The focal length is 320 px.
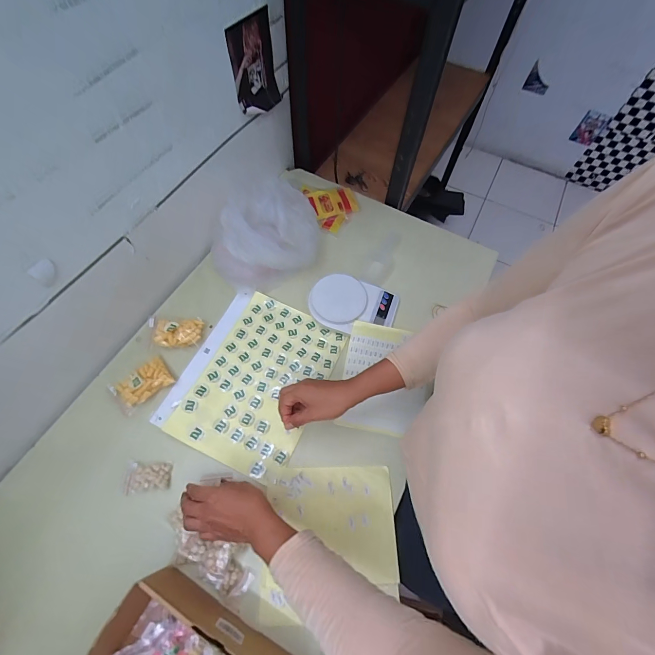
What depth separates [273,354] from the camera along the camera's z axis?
661mm

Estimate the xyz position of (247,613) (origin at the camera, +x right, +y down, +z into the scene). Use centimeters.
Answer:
(-11.9, 42.7, 48.8)

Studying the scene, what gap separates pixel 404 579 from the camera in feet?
1.63

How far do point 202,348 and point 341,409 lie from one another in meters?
0.34

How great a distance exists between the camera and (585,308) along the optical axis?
20.6 cm

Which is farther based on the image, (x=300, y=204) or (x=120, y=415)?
(x=300, y=204)

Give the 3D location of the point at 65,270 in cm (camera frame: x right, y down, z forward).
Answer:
(-38.9, -8.4, 48.5)

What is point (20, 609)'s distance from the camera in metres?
0.48

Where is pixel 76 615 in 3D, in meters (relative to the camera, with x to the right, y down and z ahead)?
(-0.366, 0.421, 0.480)

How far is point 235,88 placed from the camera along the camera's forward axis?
59.3 cm

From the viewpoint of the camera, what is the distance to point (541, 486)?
195 millimetres

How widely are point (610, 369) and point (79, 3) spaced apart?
23.50 inches

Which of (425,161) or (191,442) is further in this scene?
(425,161)

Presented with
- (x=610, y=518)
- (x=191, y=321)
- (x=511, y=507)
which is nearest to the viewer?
(x=610, y=518)

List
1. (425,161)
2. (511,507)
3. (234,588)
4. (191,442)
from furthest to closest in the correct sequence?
(425,161)
(191,442)
(234,588)
(511,507)

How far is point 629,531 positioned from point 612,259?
160 mm

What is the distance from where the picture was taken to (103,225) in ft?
1.67

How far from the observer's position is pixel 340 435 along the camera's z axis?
0.60 m

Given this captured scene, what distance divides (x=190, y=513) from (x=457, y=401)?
41.7 cm

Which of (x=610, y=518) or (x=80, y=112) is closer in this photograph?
(x=610, y=518)

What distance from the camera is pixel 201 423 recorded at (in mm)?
590

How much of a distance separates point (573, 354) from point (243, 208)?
681 mm

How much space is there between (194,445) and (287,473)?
171 mm
